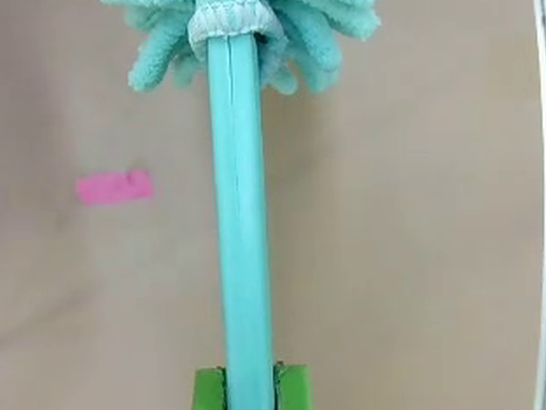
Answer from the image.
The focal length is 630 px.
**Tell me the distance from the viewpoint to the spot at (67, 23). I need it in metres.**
From where the picture was taken, the spot at (67, 23) is about 0.41 metres away.

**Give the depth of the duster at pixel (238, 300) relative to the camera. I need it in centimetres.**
The camera sees the duster at pixel (238, 300) at a depth of 12 centimetres.

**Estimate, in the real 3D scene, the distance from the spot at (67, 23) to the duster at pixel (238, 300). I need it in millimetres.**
Straight-line distance, the spot at (67, 23) to the duster at pixel (238, 300): 351 millimetres.

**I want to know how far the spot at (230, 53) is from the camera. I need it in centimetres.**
The distance between the lens and the spot at (230, 53) is 12 centimetres.

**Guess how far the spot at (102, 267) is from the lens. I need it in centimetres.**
The estimated depth of the spot at (102, 267) from the camera is 41 centimetres.

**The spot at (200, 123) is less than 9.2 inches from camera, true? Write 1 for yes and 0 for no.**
0

